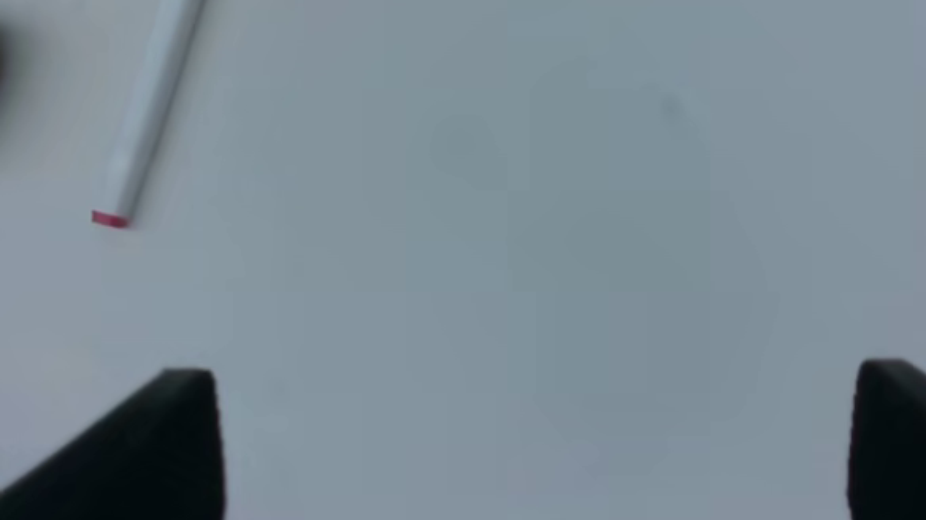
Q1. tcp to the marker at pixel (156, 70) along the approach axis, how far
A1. Roughly 32.1 cm ahead of the tips.

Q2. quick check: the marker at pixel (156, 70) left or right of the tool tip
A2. left

